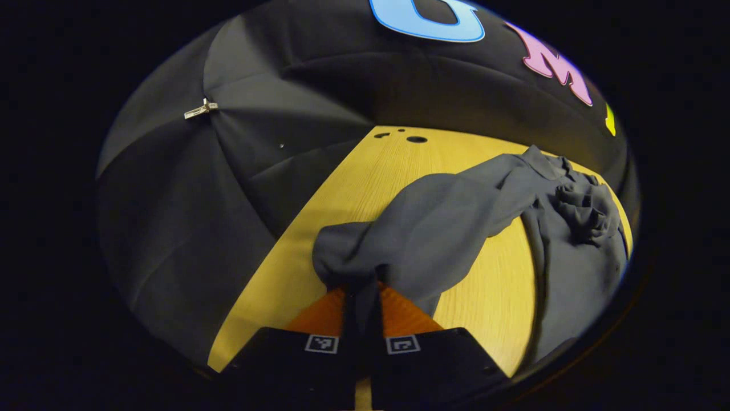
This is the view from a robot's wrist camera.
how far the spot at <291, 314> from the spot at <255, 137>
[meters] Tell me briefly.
Between the spot at <291, 314> and the spot at <255, 137>, the distance is 0.47 meters.
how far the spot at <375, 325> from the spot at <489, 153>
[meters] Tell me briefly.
Between the spot at <375, 325> and the spot at <489, 153>, the distance is 0.47 meters.
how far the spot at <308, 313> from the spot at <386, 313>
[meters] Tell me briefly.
Between the spot at <308, 313> and the spot at <386, 313>, the distance is 0.05 meters.
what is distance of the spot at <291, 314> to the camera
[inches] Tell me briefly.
The distance from the camera to the spot at <291, 314> is 5 inches.
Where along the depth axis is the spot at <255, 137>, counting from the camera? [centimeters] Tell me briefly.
The spot at <255, 137> lies at roughly 38 centimeters from the camera.
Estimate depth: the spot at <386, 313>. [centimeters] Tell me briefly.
The distance from the camera to the spot at <386, 313> is 9 centimeters.
